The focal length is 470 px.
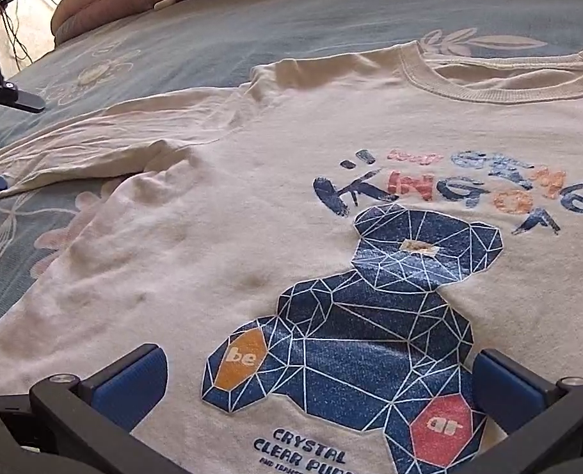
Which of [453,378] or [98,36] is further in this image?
[98,36]

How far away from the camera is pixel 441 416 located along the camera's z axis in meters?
0.14

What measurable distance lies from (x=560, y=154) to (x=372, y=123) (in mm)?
122

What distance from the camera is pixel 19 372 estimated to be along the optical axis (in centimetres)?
20.7

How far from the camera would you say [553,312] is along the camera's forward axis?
5.94 inches

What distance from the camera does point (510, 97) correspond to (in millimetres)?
271

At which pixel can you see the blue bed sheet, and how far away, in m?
(274, 13), 0.610 m

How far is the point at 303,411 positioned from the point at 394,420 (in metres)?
0.03

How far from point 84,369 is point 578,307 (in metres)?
0.20

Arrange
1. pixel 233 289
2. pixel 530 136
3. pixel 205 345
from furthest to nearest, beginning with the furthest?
pixel 530 136
pixel 233 289
pixel 205 345

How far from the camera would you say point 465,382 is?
144mm

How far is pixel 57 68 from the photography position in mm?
828

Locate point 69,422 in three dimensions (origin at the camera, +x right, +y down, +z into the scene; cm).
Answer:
(-3.9, 3.2, 7.2)

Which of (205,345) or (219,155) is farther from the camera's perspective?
(219,155)

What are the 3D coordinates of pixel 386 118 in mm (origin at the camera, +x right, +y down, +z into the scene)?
(60, -76, 294)

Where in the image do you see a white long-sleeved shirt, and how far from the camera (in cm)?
[562,262], 16.5 cm

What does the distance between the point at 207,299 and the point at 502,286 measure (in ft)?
0.41

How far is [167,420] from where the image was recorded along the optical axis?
16.5 cm

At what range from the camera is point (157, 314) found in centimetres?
21.1
